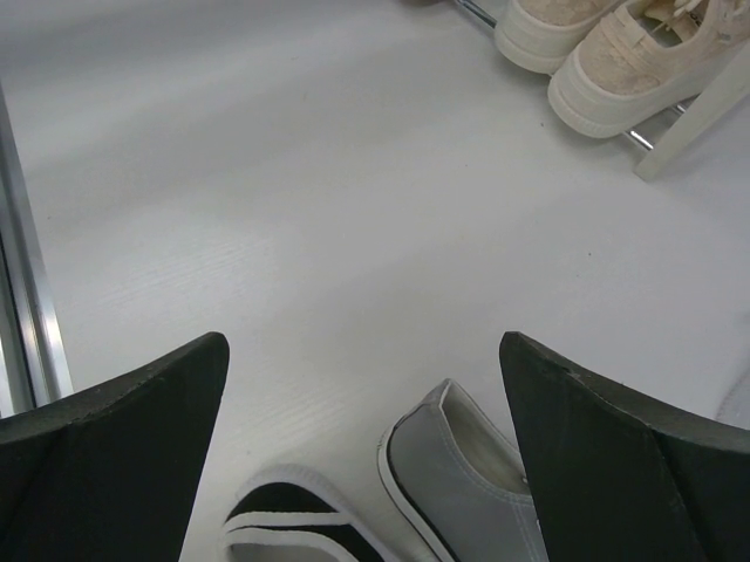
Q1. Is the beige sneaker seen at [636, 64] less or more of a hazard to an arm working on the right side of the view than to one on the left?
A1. more

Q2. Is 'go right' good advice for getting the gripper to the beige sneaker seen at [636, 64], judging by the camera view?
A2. yes

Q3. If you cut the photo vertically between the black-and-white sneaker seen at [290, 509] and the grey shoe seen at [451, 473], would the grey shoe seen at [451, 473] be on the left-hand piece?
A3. no

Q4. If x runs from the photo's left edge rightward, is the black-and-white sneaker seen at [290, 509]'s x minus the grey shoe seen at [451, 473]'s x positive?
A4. no

